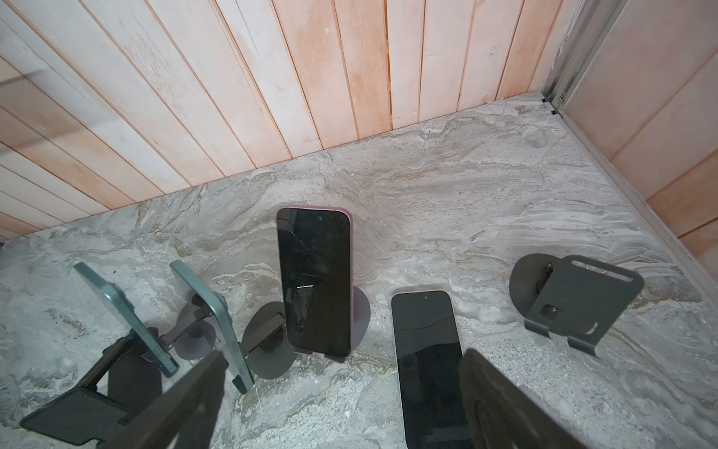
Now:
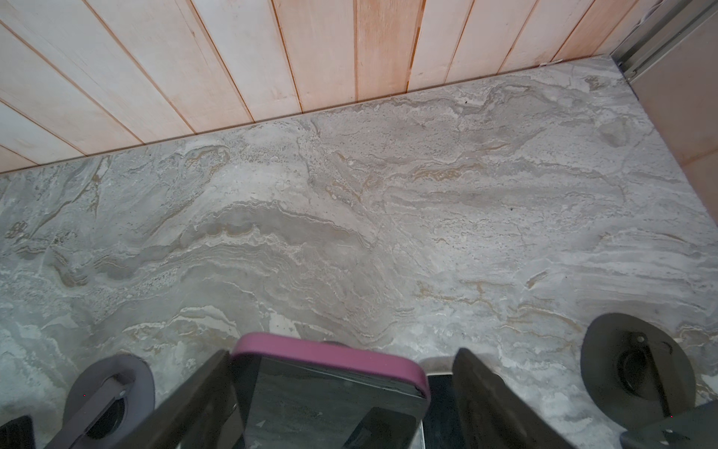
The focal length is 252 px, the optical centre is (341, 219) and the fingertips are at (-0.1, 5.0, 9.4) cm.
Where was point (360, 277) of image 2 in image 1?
[356, 241]
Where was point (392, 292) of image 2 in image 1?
[377, 248]
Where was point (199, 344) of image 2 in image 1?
[254, 285]
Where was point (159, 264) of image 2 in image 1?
[233, 241]
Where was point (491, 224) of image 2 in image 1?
[446, 203]
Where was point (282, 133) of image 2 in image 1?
[309, 161]
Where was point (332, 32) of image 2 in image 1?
[337, 100]
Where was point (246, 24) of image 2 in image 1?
[288, 101]
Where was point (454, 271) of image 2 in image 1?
[419, 234]
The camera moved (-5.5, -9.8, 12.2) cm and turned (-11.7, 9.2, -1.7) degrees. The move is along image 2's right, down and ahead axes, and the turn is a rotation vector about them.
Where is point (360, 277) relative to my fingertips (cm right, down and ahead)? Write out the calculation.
In image 1: (356, 241)
Lens distortion: small
Corrected for the turn = (356, 241) rotated by (11.7, -9.2, 1.7) degrees = (315, 189)
Parallax in y = 189 − 277 = -88 px
Pixels from centre = 189 − 219 = -30 px
Depth = (focal length × move down − pixels from centre × move ahead) / parallax = (252 × (-9.8) − (-30) × 12.2) / (-88) = (-2469.6 − (-366)) / (-88) = -2103.6 / (-88) = 23.9 cm
Right of the camera ≈ 1.8 cm
Down from the camera ≈ 5.2 cm
Offset = (right, down, depth) − fingertips = (1.8, 5.2, 23.9) − (-0.1, 5.0, 9.4) = (1.9, 0.2, 14.5) cm
Would closing now pinch that exact spot? no
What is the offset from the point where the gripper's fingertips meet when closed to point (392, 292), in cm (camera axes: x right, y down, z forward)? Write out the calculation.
In image 1: (377, 248)
Lens distortion: small
Corrected for the turn = (377, 248) rotated by (11.7, -9.2, 1.7) degrees = (336, 197)
Parallax in y = 197 − 292 = -95 px
Pixels from centre = 197 − 219 = -22 px
Depth = (focal length × move down − pixels from centre × move ahead) / parallax = (252 × (-9.8) − (-22) × 12.2) / (-95) = (-2469.6 − (-268.4)) / (-95) = -2201.2 / (-95) = 23.2 cm
Right of the camera ≈ 4.7 cm
Down from the camera ≈ 6.3 cm
Offset = (right, down, depth) − fingertips = (4.7, 6.3, 23.2) − (-0.1, 5.0, 9.4) = (4.8, 1.3, 13.8) cm
Would closing now pinch that exact spot? no
